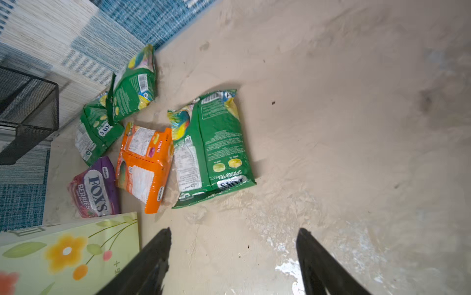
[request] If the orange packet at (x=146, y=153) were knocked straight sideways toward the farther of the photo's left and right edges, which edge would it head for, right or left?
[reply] Right
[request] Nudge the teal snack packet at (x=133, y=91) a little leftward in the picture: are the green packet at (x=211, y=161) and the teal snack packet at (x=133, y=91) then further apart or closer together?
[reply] Further apart
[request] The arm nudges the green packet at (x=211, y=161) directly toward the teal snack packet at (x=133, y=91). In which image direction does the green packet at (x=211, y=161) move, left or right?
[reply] Left
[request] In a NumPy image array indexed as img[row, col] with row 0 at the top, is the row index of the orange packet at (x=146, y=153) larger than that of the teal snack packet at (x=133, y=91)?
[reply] Yes
